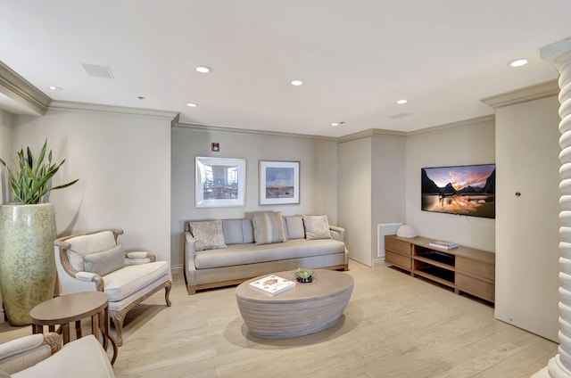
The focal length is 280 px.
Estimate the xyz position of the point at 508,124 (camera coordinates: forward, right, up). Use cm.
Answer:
(283, 230, 67)

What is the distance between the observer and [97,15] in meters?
1.58

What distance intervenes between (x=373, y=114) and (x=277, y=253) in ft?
7.96

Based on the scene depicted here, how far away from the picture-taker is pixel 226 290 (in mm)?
3834

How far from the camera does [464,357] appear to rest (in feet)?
7.66

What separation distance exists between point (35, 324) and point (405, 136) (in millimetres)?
5374

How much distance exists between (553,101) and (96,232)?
16.1 ft

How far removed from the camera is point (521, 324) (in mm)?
2791

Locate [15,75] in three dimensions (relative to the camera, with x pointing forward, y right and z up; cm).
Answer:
(248, -244, 103)

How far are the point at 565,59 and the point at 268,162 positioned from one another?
387 centimetres

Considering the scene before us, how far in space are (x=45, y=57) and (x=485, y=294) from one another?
16.4ft

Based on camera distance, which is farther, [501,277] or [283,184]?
[283,184]

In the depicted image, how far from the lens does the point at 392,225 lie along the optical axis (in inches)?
196

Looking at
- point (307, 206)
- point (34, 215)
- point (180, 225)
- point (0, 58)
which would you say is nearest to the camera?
point (0, 58)

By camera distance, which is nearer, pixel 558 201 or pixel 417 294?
pixel 558 201

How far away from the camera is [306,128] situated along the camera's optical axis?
4.77 meters

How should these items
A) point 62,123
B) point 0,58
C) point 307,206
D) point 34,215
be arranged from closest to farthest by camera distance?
point 0,58
point 34,215
point 62,123
point 307,206

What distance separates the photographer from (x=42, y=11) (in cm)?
155

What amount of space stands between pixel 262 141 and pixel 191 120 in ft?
4.32

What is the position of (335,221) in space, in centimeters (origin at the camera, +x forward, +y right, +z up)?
(568, 102, -67)

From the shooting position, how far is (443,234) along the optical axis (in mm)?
4410

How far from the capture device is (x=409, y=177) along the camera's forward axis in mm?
5008
